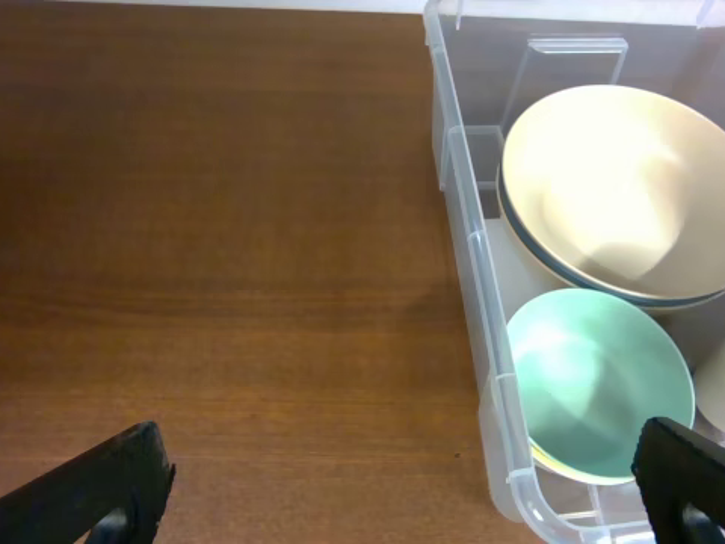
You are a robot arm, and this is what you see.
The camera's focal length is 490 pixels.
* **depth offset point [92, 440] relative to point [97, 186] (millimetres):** -117
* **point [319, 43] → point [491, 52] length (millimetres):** 231
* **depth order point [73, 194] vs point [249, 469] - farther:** point [73, 194]
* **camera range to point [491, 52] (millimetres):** 423
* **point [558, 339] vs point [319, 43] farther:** point [319, 43]
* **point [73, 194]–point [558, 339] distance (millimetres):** 432
